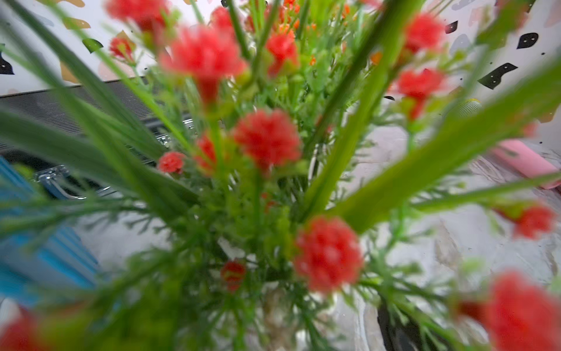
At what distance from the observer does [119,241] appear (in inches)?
7.21

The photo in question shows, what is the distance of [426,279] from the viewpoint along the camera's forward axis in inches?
6.51

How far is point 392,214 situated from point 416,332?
0.149 feet

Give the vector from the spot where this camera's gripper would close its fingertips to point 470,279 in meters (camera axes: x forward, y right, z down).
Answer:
(0.071, 0.165, 0.027)

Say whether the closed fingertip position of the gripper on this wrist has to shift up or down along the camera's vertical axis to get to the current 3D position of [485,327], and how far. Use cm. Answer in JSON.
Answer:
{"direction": "up", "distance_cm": 2.2}

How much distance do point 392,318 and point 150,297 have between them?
0.315ft

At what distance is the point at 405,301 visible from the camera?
3.16 inches

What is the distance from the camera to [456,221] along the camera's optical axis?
210mm

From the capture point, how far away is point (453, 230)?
20.1cm

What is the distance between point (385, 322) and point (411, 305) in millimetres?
19

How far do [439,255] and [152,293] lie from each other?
226mm

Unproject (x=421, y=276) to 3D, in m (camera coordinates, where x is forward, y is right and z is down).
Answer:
(0.166, 0.123, 0.075)

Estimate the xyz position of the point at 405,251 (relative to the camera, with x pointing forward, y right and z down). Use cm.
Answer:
(18.3, 12.0, 6.1)

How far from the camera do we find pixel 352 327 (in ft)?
0.459

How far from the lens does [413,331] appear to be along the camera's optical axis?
0.072 m

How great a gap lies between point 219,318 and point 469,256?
8.86 inches

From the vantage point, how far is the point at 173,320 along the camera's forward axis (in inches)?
2.78

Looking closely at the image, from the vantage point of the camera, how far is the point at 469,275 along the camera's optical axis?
6.61 inches

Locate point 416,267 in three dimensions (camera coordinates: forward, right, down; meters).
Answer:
(0.168, 0.120, 0.069)

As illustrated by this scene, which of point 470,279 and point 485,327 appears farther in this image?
point 470,279

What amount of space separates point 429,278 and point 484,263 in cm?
5.8
